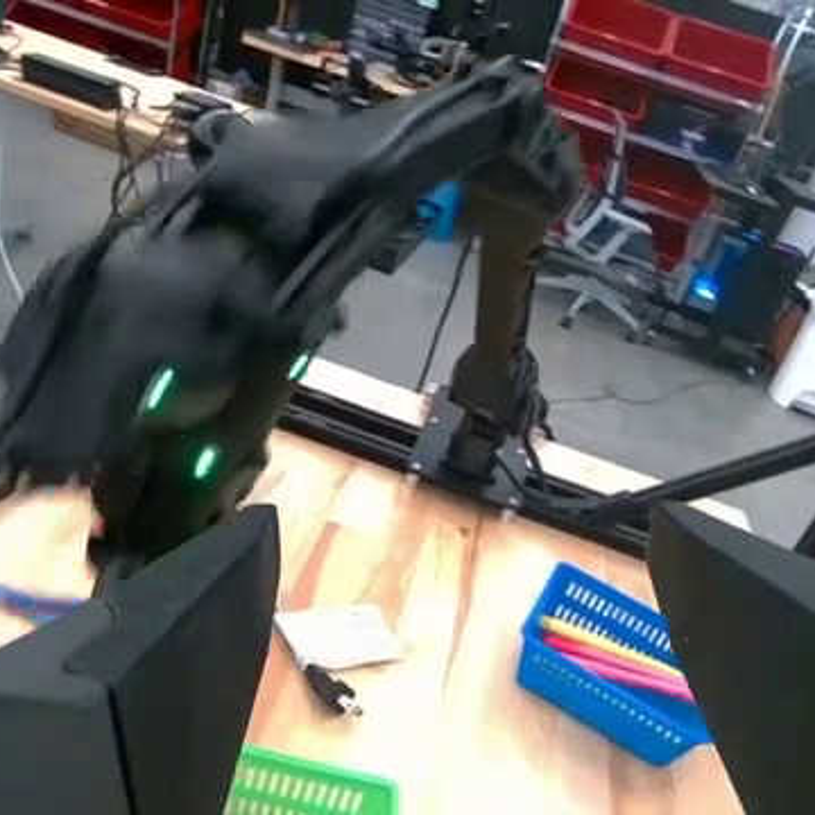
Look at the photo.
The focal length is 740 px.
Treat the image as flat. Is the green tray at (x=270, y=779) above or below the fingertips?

below

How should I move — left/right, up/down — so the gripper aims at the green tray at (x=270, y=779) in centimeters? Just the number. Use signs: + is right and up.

(-8.8, -28.5)

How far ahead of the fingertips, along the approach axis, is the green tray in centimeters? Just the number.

22.5

